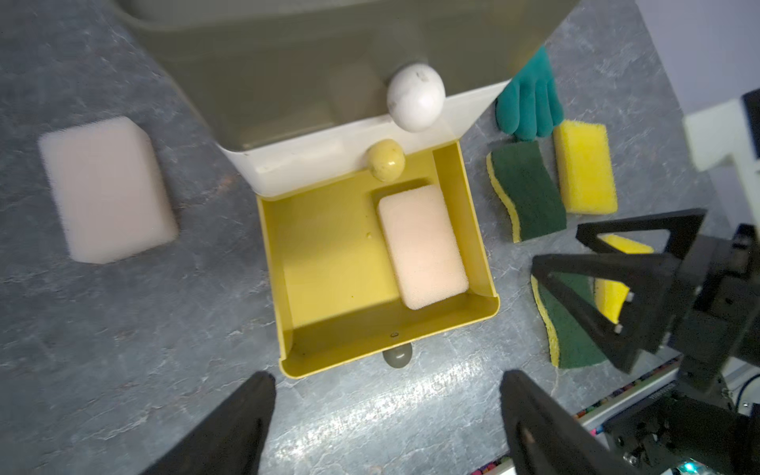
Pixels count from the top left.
[INFO] offset from gripper axis to the white sponge seen at <99, 159> (mm; use signs: + is right and up): [-246, 38]
[INFO] the white sponge seen at <99, 159> depth along approach from fingertips (mm): 172
